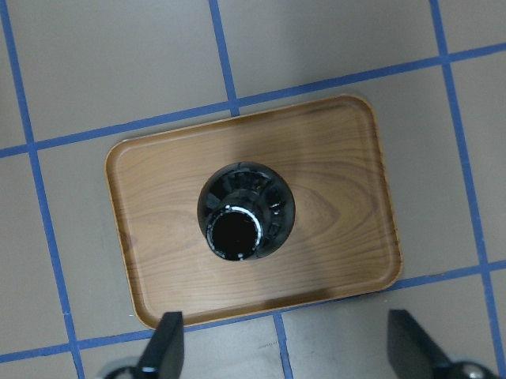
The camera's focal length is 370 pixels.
Q1. The tray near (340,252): how far in front of the fingers, along the direction the hand points, in cm?
A1. 25.8

Q2. Relative to my gripper, is the tray on the left or the right?
A2. right

